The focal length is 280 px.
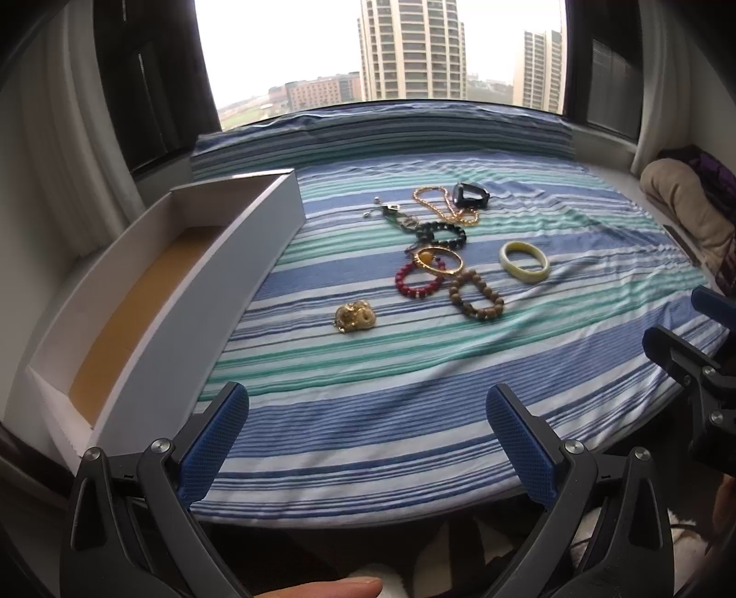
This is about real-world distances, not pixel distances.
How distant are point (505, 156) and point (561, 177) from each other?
0.174 metres

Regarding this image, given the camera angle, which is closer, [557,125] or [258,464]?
[258,464]

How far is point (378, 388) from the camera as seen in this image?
0.263 meters

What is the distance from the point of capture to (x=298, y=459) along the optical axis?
8.57 inches

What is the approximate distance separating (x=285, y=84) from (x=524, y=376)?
0.952m

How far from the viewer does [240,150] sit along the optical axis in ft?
2.078

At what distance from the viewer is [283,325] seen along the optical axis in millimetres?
326

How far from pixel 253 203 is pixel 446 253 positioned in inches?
10.85

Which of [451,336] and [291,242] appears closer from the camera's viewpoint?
[451,336]

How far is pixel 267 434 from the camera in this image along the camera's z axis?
23.5 cm

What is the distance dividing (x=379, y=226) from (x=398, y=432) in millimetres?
323

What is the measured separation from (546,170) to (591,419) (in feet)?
2.234

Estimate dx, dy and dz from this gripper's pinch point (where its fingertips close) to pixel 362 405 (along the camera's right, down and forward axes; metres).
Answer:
(-0.003, 0.059, 0.120)

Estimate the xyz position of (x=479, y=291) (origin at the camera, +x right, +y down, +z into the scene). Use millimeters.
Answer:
(142, -16, 336)

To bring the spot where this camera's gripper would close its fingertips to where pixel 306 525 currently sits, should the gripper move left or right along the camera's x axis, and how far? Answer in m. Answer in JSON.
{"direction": "left", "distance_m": 0.049}

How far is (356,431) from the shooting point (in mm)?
234

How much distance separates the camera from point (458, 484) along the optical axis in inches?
7.57

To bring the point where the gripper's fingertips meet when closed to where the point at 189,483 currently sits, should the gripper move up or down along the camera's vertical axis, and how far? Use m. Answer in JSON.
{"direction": "down", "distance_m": 0.018}

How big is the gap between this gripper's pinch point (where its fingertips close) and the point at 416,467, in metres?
0.135

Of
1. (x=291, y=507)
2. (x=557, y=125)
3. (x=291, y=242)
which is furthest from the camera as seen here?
(x=557, y=125)

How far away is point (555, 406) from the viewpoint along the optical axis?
8.72 inches

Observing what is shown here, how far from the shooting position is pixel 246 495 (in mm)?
194

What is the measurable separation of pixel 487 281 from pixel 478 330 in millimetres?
83

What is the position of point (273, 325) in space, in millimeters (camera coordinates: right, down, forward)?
(-110, 25, 326)

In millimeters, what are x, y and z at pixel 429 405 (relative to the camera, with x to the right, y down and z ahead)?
(59, 93, 246)

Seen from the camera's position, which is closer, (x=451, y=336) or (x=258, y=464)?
(x=258, y=464)

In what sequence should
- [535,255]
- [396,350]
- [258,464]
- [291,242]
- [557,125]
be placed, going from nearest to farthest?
[258,464] < [396,350] < [535,255] < [291,242] < [557,125]
